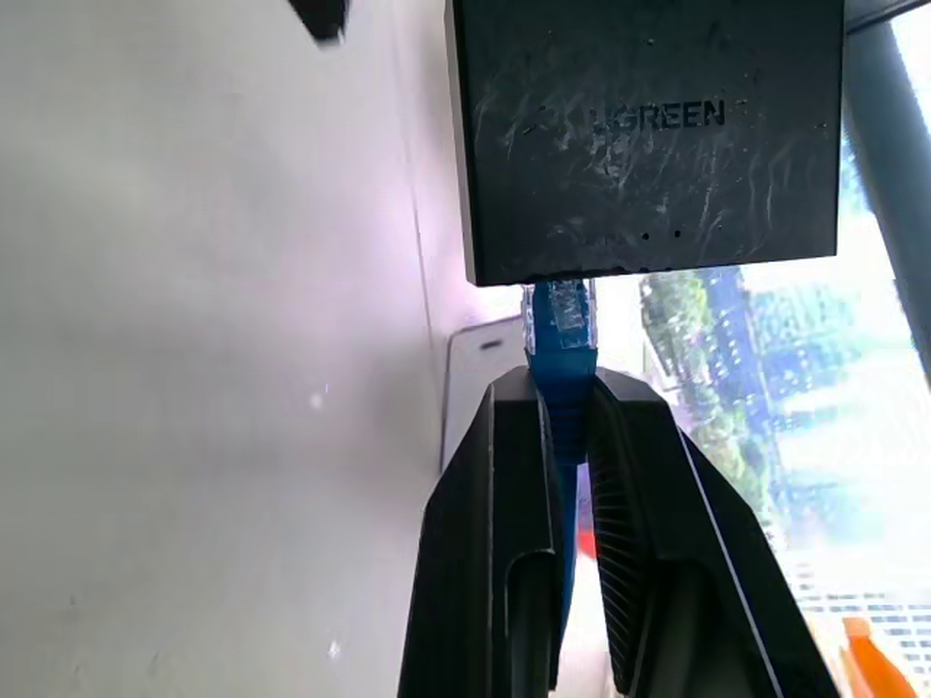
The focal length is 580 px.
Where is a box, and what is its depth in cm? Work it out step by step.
Location: (646, 131)
Opposite edges: (456, 143), (838, 143)
Apparent size = 838 - 456 = 382 px
Real size ≈ 5.0 cm
Depth = focal length · real size / apparent size = 580 · 5.0 / 382 = 7.6 cm
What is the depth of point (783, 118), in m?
0.073
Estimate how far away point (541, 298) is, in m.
0.085
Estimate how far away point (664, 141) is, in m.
0.073
